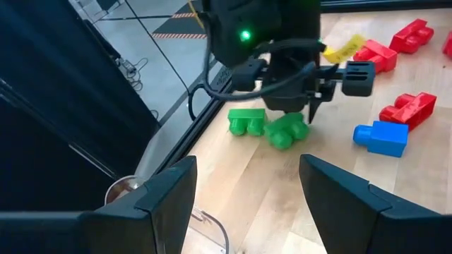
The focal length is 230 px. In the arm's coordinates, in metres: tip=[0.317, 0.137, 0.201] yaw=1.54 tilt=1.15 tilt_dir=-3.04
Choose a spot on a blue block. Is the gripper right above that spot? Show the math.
Blue block: pixel (383, 137)
Going straight down, the gripper lands: below the image
Error right in the image ≈ 0.146 m
Error up in the image ≈ 0.135 m
Image right, in the arm's axes = (cos(yaw), sin(yaw)) = (cos(1.54), sin(1.54)) = (0.031, 1.000)
Image up, in the arm's axes = (-sin(yaw), cos(yaw)) = (-1.000, 0.031)
Move = error right × image right + error up × image up = 0.146 × (0.031, 1.000) + 0.135 × (-1.000, 0.031) = (-0.130, 0.150) m
Target = tip + move = (0.317, 0.137) + (-0.130, 0.150) = (0.187, 0.287) m
Length of the move = √((-0.130)² + 0.150²) = 0.198 m
Lined up (within 0.02 m)? 0.198 ≥ 0.02, so no
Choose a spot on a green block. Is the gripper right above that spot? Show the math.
Green block: pixel (287, 130)
Going straight down, the gripper lands: below the image
Error right in the image ≈ 0.032 m
Error up in the image ≈ 0.182 m
Image right, in the arm's axes = (cos(yaw), sin(yaw)) = (cos(1.54), sin(1.54)) = (0.031, 1.000)
Image up, in the arm's axes = (-sin(yaw), cos(yaw)) = (-1.000, 0.031)
Move = error right × image right + error up × image up = 0.032 × (0.031, 1.000) + 0.182 × (-1.000, 0.031) = (-0.181, 0.038) m
Target = tip + move = (0.317, 0.137) + (-0.181, 0.038) = (0.136, 0.175) m
Length of the move = √((-0.181)² + 0.038²) = 0.185 m
Lined up (within 0.02 m)? 0.185 ≥ 0.02, so no
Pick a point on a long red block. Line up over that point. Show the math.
Long red block: pixel (374, 52)
Going straight down, the gripper lands: below the image
Error right in the image ≈ 0.208 m
Error up in the image ≈ 0.314 m
Image right, in the arm's axes = (cos(yaw), sin(yaw)) = (cos(1.54), sin(1.54)) = (0.031, 1.000)
Image up, in the arm's axes = (-sin(yaw), cos(yaw)) = (-1.000, 0.031)
Move = error right × image right + error up × image up = 0.208 × (0.031, 1.000) + 0.314 × (-1.000, 0.031) = (-0.308, 0.218) m
Target = tip + move = (0.317, 0.137) + (-0.308, 0.218) = (0.009, 0.355) m
Length of the move = √((-0.308)² + 0.218²) = 0.377 m
Lined up before moving (within 0.02 m)? 0.377 ≥ 0.02, so no
